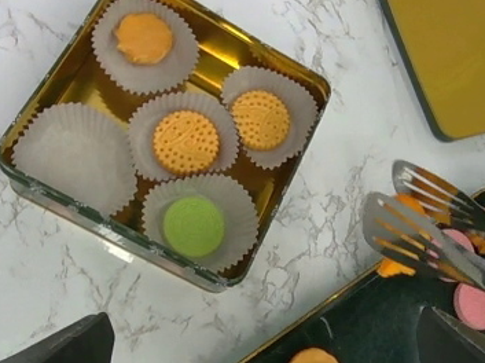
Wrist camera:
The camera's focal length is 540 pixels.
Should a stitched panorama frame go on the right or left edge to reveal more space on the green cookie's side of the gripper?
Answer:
left
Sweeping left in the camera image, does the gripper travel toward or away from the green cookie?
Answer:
toward
